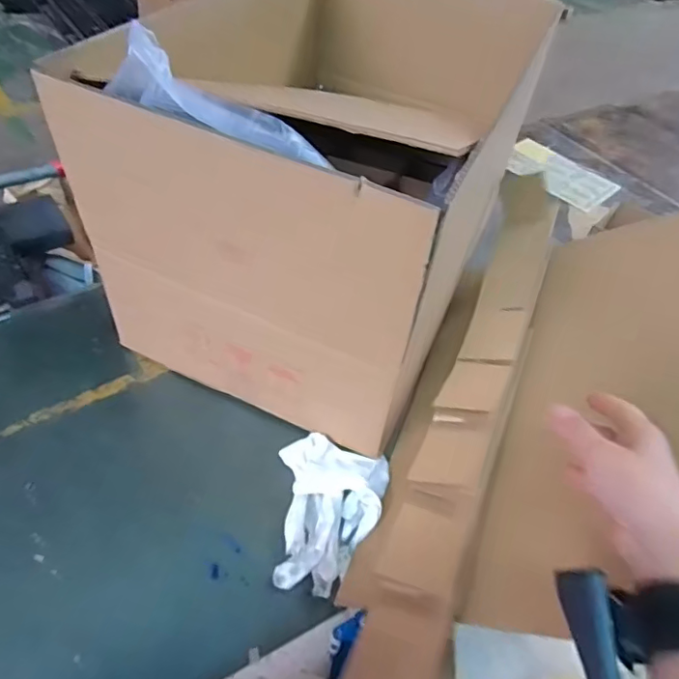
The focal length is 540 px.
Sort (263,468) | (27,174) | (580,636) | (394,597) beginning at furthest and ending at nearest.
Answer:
(27,174), (263,468), (394,597), (580,636)

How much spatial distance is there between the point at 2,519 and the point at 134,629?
184 millimetres

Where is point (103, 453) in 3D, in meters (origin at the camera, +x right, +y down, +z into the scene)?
(-0.277, 0.133, 0.652)

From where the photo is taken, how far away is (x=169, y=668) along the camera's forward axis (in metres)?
0.528

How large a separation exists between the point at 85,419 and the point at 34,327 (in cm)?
17.9

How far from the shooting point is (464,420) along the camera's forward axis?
1.948ft

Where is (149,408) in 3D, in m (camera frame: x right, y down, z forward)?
(-0.242, 0.086, 0.700)

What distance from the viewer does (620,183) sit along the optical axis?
45.92 inches

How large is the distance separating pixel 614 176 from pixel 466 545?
3.433 ft

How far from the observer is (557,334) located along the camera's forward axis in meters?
0.702

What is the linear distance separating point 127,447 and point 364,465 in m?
0.286

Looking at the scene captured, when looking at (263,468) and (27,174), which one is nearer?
(263,468)

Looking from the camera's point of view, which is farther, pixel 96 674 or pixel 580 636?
pixel 96 674

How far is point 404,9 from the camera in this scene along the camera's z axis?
903 mm

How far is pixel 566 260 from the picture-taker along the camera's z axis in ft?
2.538

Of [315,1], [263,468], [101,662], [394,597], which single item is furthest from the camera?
[315,1]

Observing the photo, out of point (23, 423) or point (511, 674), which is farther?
point (23, 423)

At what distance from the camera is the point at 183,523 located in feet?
2.001

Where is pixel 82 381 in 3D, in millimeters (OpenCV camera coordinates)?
(-348, 55, 745)

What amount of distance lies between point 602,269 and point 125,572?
685 mm

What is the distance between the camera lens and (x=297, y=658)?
53.9cm

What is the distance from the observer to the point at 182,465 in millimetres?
652

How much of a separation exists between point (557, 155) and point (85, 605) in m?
1.223
